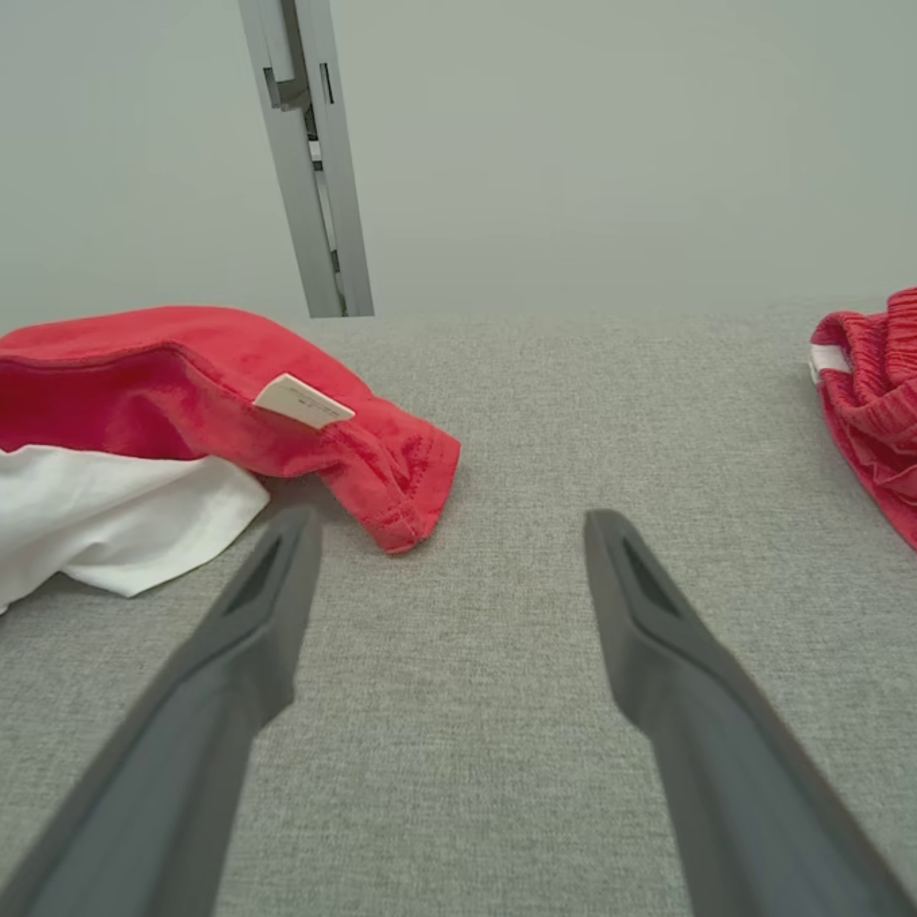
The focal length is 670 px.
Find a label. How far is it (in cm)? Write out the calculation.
Position in the image: (293, 397)
Endpoints: (265, 387), (347, 419)
Apparent size = √((347 - 265)² + (419 - 387)²) = 88 px
Physical size ≈ 3.0 cm
Depth = focal length × physical size / apparent size = 670 × 3.0 / 88 = 22.8 cm
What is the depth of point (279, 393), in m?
0.23
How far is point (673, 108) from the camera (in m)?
0.62
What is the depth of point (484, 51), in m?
0.61
